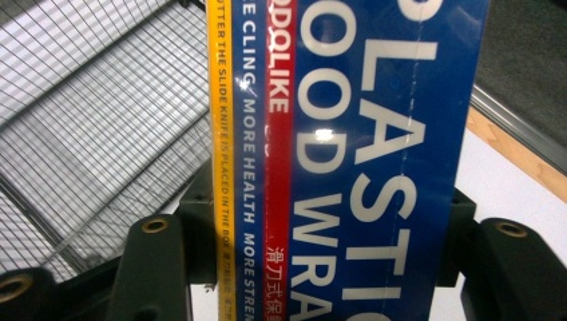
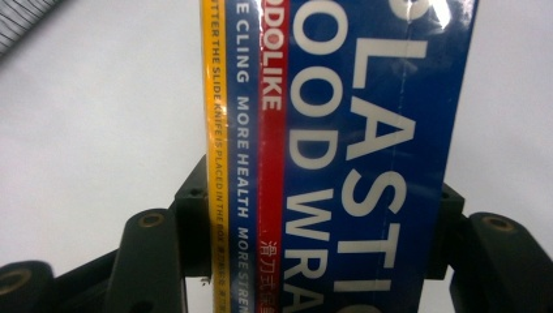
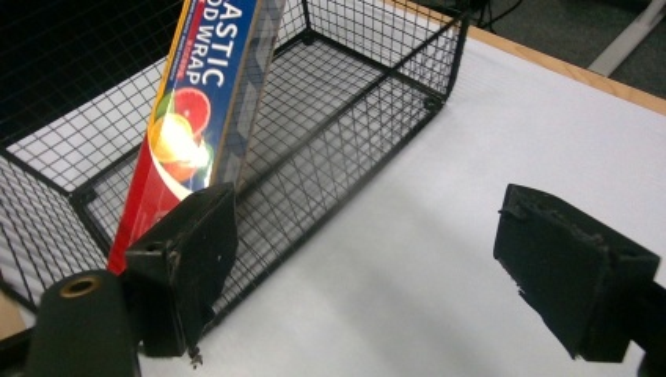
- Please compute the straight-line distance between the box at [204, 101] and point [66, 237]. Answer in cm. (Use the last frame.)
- around 20.3 centimeters
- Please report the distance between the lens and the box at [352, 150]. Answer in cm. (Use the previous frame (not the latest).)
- around 5.2 centimeters
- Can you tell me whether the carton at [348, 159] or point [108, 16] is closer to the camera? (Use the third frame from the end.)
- the carton at [348, 159]
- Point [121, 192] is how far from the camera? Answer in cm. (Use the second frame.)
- around 21.7 centimeters
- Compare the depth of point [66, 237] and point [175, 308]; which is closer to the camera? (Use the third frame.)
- point [175, 308]
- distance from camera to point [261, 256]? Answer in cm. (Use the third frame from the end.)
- around 5.8 centimeters
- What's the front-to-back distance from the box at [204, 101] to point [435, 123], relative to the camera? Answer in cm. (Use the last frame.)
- around 11.3 centimeters
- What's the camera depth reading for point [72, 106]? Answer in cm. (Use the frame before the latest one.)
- around 22.2 centimeters
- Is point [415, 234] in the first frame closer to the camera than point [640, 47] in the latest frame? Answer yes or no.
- yes
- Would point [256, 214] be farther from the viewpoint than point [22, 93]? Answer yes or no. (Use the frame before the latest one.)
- no
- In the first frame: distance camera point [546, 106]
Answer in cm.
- around 111.6 centimeters
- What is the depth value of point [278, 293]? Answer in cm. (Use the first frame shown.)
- around 6.0 centimeters
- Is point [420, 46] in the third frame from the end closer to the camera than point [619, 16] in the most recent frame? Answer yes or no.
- yes
